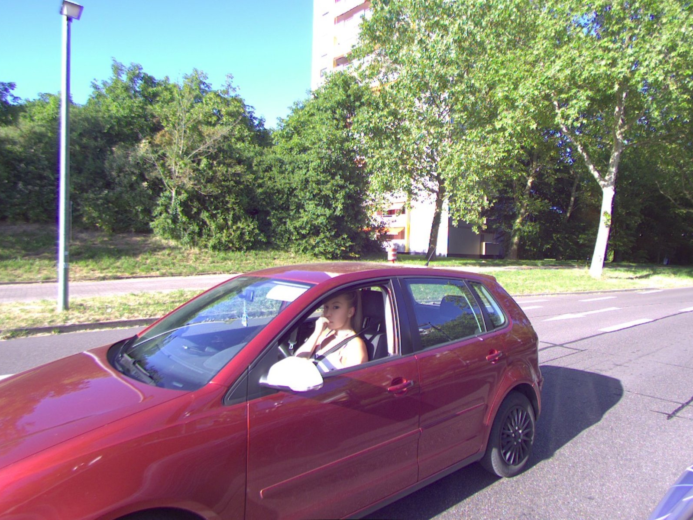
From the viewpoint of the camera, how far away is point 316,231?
22506 millimetres

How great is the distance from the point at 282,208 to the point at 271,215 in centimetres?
115

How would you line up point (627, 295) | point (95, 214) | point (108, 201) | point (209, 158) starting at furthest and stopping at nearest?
point (209, 158)
point (108, 201)
point (95, 214)
point (627, 295)

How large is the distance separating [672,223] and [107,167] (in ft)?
182

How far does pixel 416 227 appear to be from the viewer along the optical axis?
156ft

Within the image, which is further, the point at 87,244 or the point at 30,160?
the point at 30,160

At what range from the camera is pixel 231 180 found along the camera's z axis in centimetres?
2079

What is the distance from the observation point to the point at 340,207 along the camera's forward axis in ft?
74.9

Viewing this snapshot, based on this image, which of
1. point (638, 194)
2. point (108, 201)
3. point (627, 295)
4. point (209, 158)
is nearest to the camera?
point (627, 295)

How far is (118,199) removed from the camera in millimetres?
19359

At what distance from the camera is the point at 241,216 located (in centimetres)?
2109

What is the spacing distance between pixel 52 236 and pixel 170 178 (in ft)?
18.5

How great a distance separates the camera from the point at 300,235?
22.3 metres

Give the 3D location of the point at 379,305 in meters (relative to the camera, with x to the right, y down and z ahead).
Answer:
(0.31, 0.41, 4.06)

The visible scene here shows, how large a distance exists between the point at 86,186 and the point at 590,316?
19.8 meters

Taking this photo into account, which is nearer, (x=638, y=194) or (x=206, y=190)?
(x=206, y=190)

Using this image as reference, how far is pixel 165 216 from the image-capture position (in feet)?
63.0

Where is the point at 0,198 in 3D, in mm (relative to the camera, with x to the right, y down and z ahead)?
(-14010, -2401, 17675)

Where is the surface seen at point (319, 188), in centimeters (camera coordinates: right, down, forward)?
(-144, -365, 2274)

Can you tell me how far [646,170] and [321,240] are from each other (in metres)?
36.8

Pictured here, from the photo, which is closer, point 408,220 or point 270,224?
point 270,224

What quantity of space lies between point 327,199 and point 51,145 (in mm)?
12461

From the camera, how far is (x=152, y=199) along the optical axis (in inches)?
792
